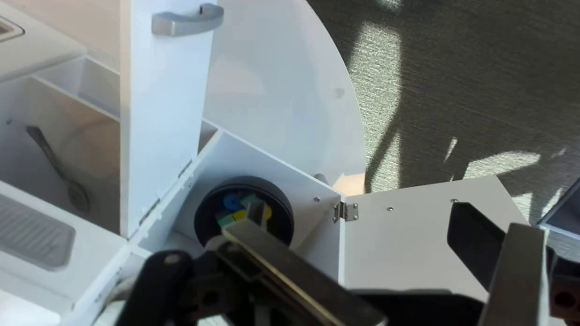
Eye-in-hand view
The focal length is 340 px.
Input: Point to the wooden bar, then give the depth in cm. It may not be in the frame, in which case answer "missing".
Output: missing
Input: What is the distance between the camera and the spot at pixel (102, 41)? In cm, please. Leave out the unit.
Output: 61.7
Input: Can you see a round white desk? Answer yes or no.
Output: yes
